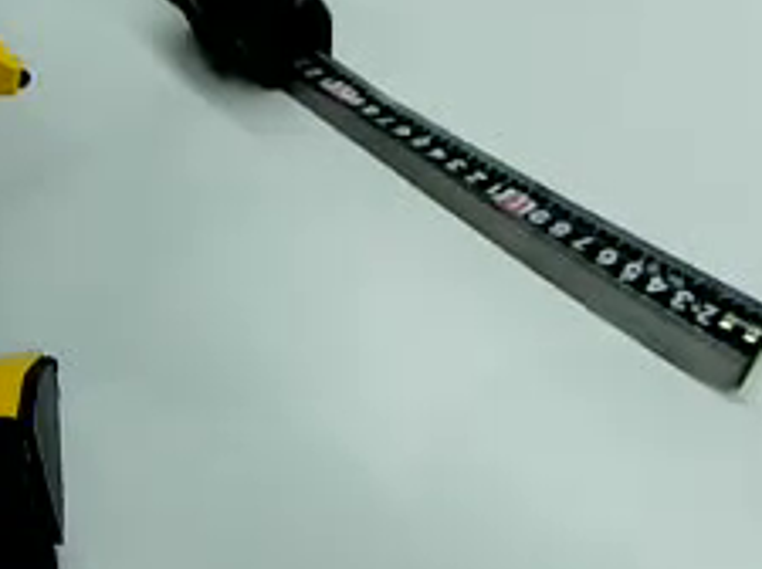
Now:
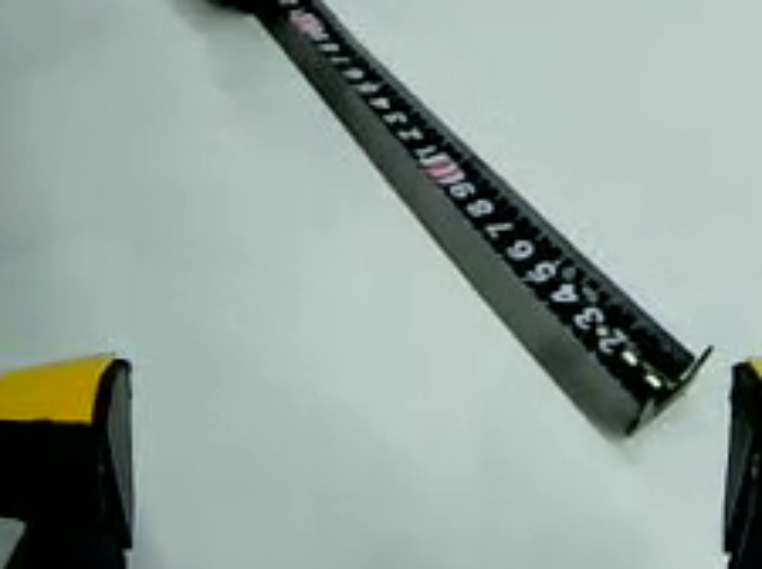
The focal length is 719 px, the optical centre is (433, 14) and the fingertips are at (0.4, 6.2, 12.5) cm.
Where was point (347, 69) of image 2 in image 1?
[394, 128]
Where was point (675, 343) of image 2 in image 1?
[758, 304]
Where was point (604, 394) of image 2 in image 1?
[711, 357]
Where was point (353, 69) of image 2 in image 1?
[400, 127]
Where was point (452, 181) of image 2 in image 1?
[527, 211]
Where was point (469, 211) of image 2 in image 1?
[552, 234]
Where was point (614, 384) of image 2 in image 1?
[721, 346]
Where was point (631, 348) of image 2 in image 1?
[725, 316]
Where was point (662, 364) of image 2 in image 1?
[753, 321]
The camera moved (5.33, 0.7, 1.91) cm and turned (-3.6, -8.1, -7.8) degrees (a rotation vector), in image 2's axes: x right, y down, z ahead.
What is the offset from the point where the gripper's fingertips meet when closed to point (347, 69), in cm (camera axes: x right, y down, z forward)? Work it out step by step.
Match in image 1: (394, 128)
Lens distortion: small
Without the rotation = (394, 128) rotated by (3.6, 8.1, 7.8) degrees = (483, 83)
Disparity in x = 483 - 347 = 136 px
Pixels from centre = 483 - 433 = 50 px
Depth = (focal length * move right - pixels from centre * move ahead) / disparity = (719 * 5.33 - 50 * 1.91) / 136 = (3832.27 - 95.5) / 136 = 3736.77 / 136 = 27.5 cm
Right of the camera = (x - centre x) * depth / focal length = (347 - 433) * 27.5 / 719 = -3.3 cm
Down from the camera = (y - centre y) * depth / focal length = (69 - 14) * 27.5 / 719 = 2.1 cm
From the fingertips = (right, down, depth) - fingertips = (-3.3, 2.1, 27.5) - (0.4, 6.2, 12.5) = (-3.7, -4.1, 15.0) cm
Between the fingers? no
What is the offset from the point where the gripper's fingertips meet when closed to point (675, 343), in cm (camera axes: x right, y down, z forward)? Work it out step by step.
Match in image 1: (758, 304)
Lens distortion: too large to triangulate
Depth by eye ~ 16.9 cm
Right of the camera ~ 6.4 cm
Down from the camera ~ 8.8 cm
From the fingertips = (right, down, depth) - fingertips = (6.4, 8.8, 16.9) - (0.4, 6.2, 12.5) = (6.0, 2.6, 4.4) cm
Between the fingers? no
